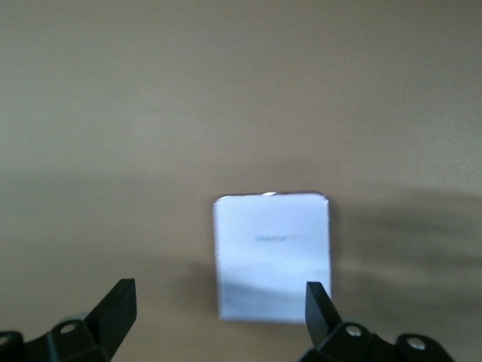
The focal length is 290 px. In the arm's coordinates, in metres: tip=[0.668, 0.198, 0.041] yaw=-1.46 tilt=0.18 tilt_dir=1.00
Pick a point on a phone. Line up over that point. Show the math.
Phone: at (271, 257)
Spot straight below the gripper: (236, 264)
Offset right in the image ~ 0.026 m
Offset up in the image ~ 0.006 m
Image right, in the arm's axes = (cos(yaw), sin(yaw)) = (cos(-1.46), sin(-1.46)) = (0.111, -0.994)
Image up, in the arm's axes = (-sin(yaw), cos(yaw)) = (0.994, 0.111)
Move = offset right * image right + offset up * image up = 0.026 * (0.111, -0.994) + 0.006 * (0.994, 0.111) = (0.009, -0.025) m
Goal = tip + move = (0.668, 0.198) + (0.009, -0.025) = (0.677, 0.173) m
Distance to move = sqrt(0.009**2 + (-0.025)**2) = 0.027 m
Lined up already (within 0.02 m)? 0.027 >= 0.02, so no
